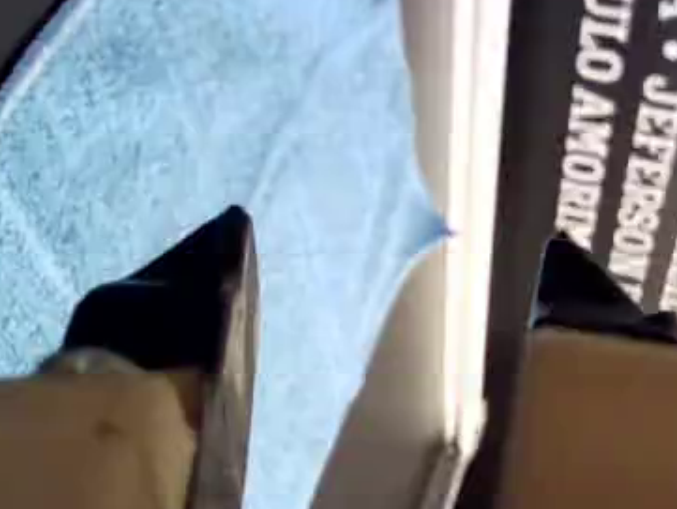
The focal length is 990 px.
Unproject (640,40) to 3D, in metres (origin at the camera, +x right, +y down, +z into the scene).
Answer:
(0.180, -0.127, 0.590)

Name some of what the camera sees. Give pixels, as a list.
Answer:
- cloth (115, 145)

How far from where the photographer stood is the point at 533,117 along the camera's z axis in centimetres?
66.0

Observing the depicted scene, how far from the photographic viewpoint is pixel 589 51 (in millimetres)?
608

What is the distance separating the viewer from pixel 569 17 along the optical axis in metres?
0.598

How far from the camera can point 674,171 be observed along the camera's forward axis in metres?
0.649

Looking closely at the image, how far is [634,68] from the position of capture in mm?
606

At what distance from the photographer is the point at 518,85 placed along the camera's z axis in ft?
2.118

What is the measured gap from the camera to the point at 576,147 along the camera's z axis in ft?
2.183

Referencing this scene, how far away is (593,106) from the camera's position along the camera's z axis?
636 millimetres
